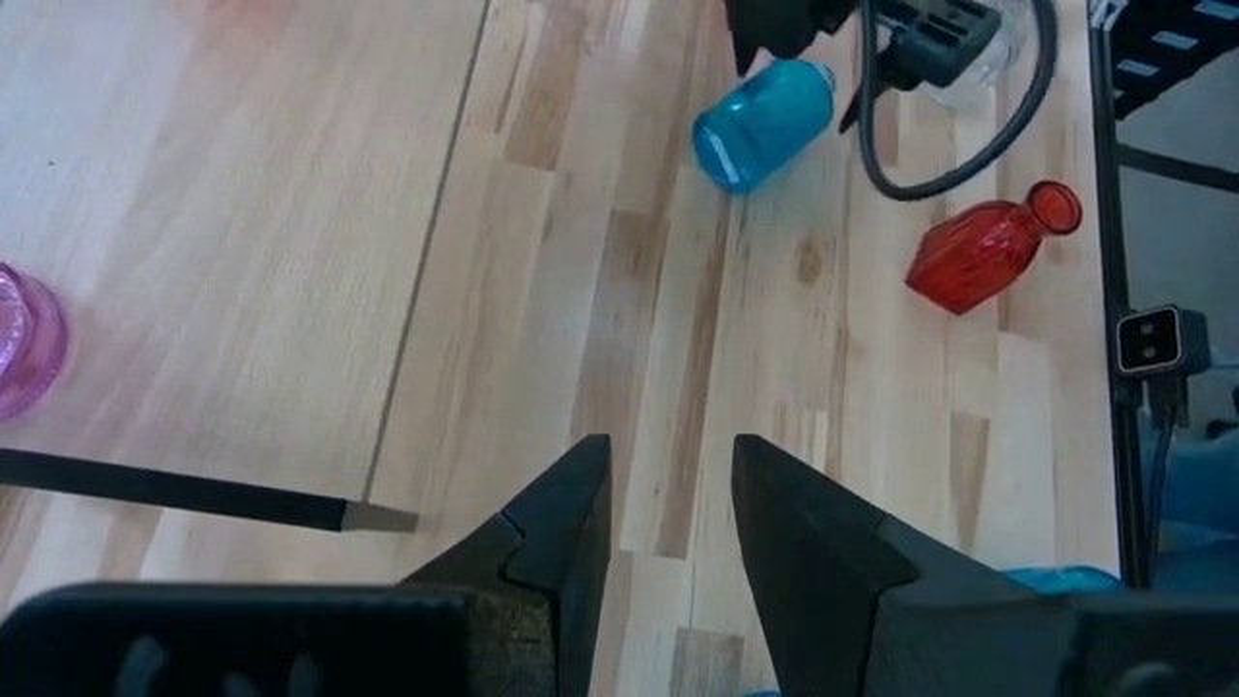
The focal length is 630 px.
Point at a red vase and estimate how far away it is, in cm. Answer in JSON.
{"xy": [978, 248], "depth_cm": 42.4}
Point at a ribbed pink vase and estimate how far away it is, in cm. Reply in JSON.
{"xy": [31, 316], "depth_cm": 22.5}
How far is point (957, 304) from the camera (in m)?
0.466
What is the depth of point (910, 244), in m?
0.486
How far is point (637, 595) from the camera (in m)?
0.390
